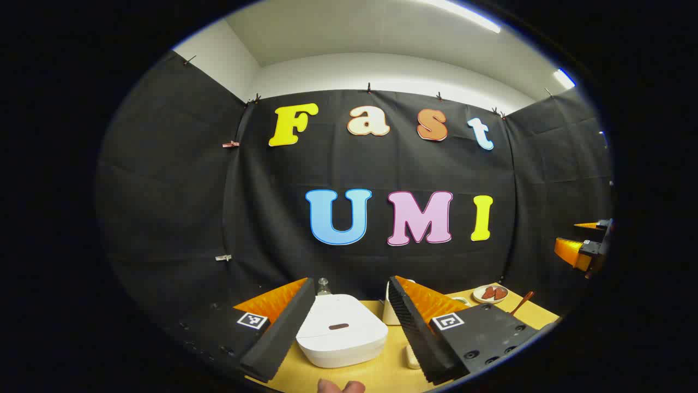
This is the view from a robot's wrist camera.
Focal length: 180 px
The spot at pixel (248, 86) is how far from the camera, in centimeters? 90.3 cm
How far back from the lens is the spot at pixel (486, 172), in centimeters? 81.4 cm
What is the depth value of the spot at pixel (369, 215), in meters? 0.843 m
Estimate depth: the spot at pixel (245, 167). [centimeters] 86.7 cm
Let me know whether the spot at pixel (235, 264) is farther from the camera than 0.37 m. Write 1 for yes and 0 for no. 1
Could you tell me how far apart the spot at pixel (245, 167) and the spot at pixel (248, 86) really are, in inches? 32.1 in
